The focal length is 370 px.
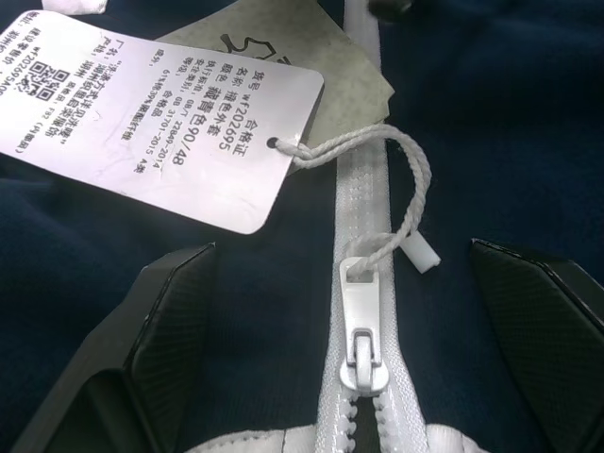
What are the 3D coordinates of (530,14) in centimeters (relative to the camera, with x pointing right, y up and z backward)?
(8.8, 8.2, -14.1)

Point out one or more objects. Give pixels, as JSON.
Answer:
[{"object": "tag string", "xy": [422, 177]}]

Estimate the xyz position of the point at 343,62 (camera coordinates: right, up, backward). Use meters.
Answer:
(0.015, 0.058, -0.130)

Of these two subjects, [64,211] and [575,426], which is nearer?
[575,426]

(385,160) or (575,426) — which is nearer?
(575,426)

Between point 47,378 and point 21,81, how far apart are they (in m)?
0.105

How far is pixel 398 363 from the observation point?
8.2 cm

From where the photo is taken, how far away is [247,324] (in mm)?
93

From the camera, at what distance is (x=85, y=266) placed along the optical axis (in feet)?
0.298

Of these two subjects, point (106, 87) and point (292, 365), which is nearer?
point (292, 365)

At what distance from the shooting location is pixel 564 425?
0.069 m

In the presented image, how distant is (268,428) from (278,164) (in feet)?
0.223

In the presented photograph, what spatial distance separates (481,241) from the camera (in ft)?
0.320

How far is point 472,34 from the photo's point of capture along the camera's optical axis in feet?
0.446

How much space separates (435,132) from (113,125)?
0.102 metres

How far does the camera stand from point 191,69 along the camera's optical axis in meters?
0.127

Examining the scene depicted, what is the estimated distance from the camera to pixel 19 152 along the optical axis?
114mm

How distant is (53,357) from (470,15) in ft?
0.571
